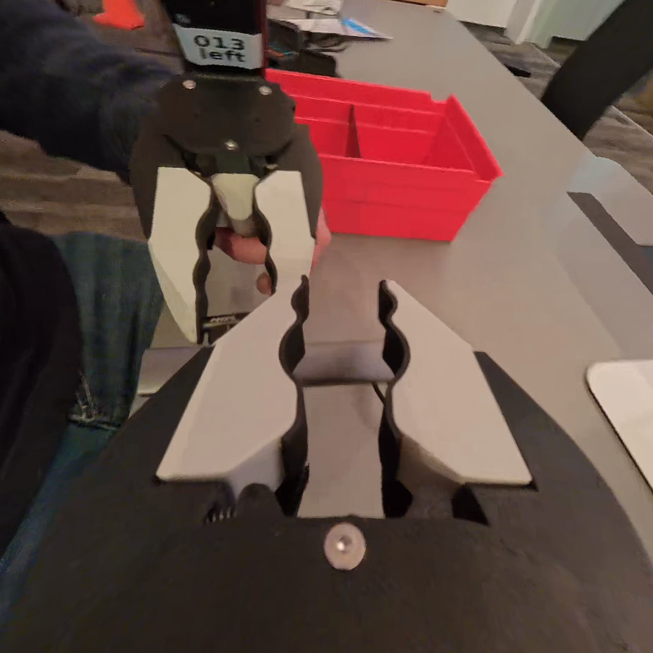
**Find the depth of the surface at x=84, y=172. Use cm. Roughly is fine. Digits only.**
152

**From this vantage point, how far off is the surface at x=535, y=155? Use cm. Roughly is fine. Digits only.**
61

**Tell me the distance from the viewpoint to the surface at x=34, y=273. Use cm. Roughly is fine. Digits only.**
31

